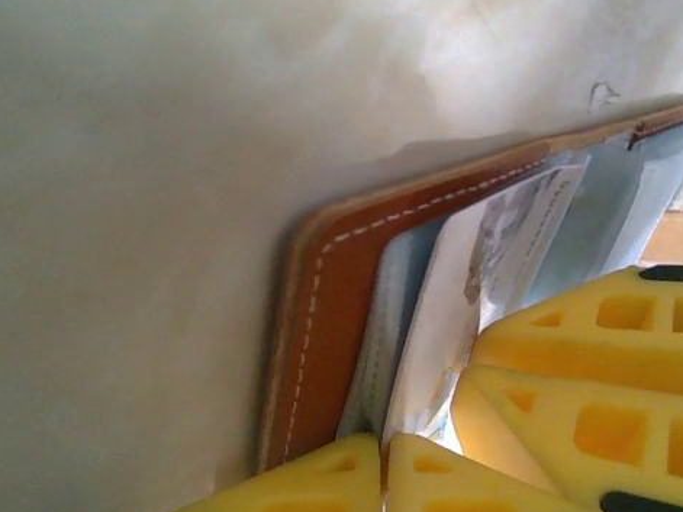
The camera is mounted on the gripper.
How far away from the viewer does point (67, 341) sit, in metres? Close to 0.052 metres.
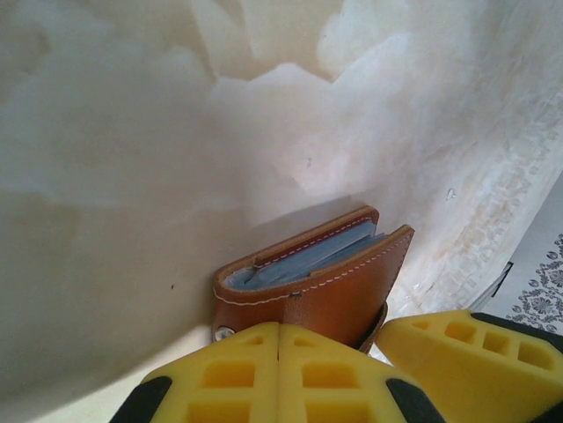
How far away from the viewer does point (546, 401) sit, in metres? Close to 0.111 metres.
